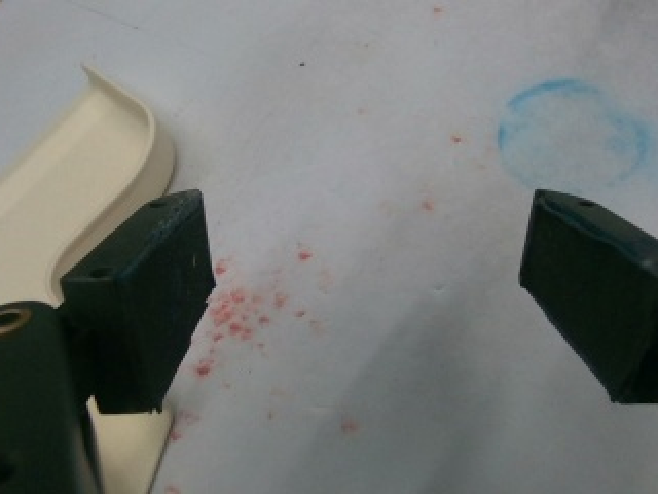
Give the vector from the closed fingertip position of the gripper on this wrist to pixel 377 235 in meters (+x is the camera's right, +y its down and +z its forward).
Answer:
(0.008, 0.001, 0.045)

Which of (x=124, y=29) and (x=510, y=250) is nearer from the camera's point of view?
(x=510, y=250)

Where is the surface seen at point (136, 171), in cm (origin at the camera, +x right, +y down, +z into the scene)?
(-7.3, -2.9, 17.3)

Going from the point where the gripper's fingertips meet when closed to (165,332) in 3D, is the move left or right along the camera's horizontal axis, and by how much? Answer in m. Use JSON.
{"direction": "left", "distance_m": 0.040}

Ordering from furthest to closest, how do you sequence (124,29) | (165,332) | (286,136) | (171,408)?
(124,29), (286,136), (171,408), (165,332)

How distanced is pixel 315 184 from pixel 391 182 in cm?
2.9

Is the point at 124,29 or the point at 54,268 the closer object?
the point at 54,268

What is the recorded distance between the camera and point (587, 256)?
8.3cm

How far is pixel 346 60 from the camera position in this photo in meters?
0.195

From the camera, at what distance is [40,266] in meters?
0.193

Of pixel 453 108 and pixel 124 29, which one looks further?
pixel 124 29

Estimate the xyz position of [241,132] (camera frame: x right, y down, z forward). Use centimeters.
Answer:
(-3.8, -4.9, 19.5)

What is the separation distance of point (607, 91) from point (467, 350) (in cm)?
10.4

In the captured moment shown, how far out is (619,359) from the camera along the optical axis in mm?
76

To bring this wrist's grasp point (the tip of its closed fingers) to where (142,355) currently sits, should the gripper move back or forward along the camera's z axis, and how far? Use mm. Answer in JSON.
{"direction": "back", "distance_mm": 29}

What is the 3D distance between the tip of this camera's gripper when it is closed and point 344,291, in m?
0.044

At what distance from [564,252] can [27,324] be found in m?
0.098

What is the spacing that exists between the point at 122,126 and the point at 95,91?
0.032m

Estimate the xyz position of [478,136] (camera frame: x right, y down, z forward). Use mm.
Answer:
(53, -39, 158)

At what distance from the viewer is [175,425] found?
0.473ft

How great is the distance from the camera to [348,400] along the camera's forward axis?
0.131 m

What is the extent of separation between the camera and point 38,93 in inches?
10.23

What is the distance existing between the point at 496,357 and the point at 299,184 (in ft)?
0.308

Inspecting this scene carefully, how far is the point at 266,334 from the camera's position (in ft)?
0.487

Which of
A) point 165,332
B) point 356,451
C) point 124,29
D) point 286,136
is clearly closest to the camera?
point 165,332

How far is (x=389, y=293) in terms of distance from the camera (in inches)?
5.58
